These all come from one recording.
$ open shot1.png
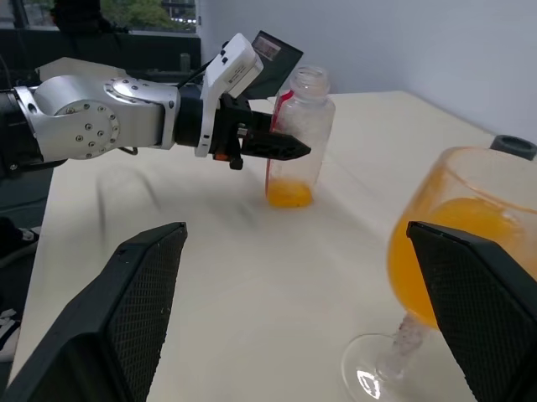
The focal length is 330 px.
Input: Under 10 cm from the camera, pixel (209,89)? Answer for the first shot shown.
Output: no
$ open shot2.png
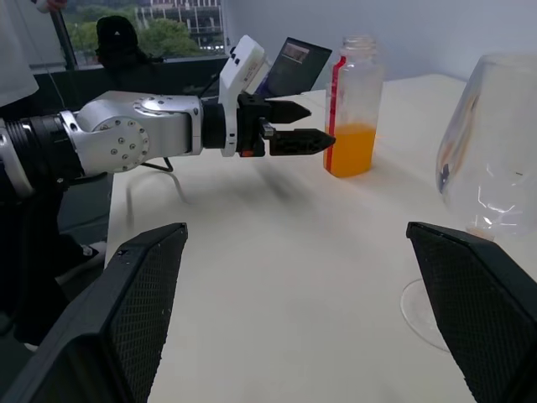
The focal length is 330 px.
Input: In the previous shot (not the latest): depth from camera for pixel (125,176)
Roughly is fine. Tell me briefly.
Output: Roughly 40 cm.
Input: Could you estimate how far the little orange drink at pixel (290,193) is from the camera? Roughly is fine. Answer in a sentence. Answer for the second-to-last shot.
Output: It's about 40 cm away.
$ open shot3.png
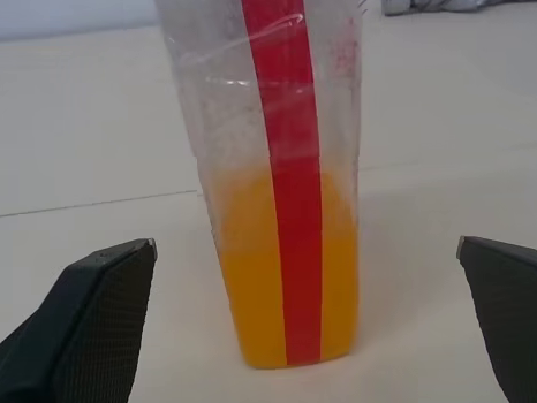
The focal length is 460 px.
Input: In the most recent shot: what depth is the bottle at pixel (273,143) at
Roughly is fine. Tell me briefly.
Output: About 12 cm.
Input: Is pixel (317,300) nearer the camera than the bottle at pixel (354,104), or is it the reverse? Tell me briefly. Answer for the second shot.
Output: Pixel (317,300).
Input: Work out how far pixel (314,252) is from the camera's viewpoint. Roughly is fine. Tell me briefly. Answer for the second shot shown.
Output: Estimated at 32 cm.
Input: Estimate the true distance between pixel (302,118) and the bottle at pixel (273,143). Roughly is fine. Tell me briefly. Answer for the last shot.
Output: Straight line: 1 cm.
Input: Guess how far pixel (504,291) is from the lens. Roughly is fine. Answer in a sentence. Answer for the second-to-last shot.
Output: It's 6 cm away.
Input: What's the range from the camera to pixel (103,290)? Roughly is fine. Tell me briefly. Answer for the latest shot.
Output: Somewhere near 7 cm.
